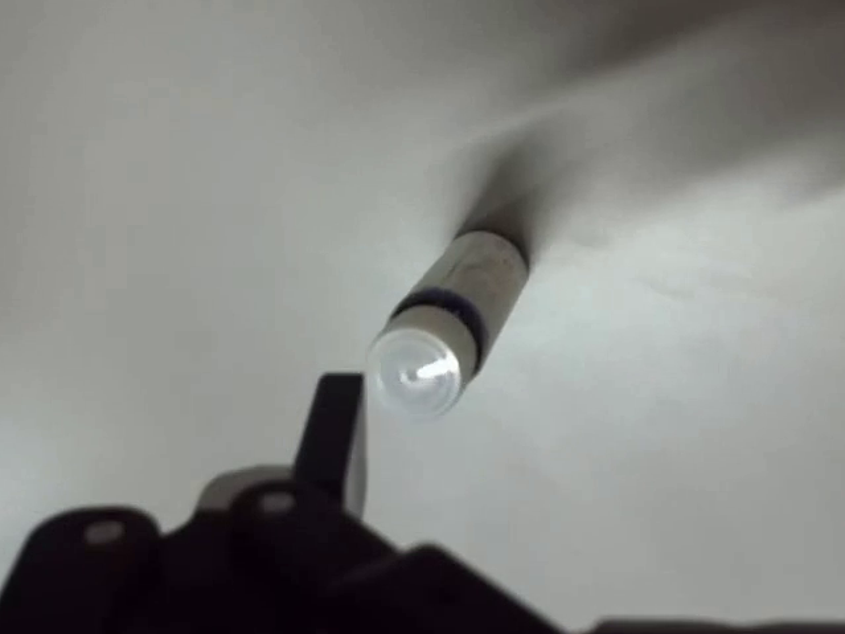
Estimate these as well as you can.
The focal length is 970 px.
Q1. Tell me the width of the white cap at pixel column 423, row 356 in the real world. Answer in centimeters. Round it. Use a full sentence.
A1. The real-world width of the white cap at pixel column 423, row 356 is close to 2 cm.

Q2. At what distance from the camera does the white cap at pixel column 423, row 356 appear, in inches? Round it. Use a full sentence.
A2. Relative to the camera, the white cap at pixel column 423, row 356 sits at a depth of 8 in.

